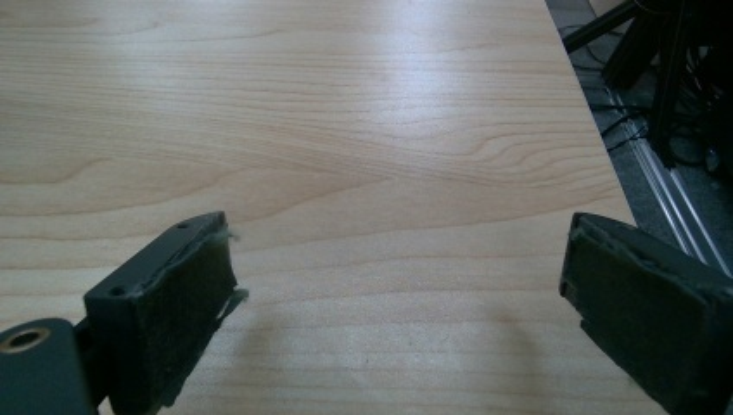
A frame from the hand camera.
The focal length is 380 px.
Prompt: So which is further, the spot at (151, 251) or the spot at (509, 232)? Tell me briefly.
Response: My answer is the spot at (509, 232).

Prompt: i need the depth for the spot at (576, 196)
Tell me briefly.
Response: It's roughly 14.0 cm from the lens.

Prompt: distance camera the spot at (299, 256)
Tell me briefly.
Response: About 12.3 cm from the camera.

Prompt: What is the direct line distance between the spot at (218, 130) and the spot at (299, 256)? Tell me briefly.
Response: My estimate is 7.0 cm.

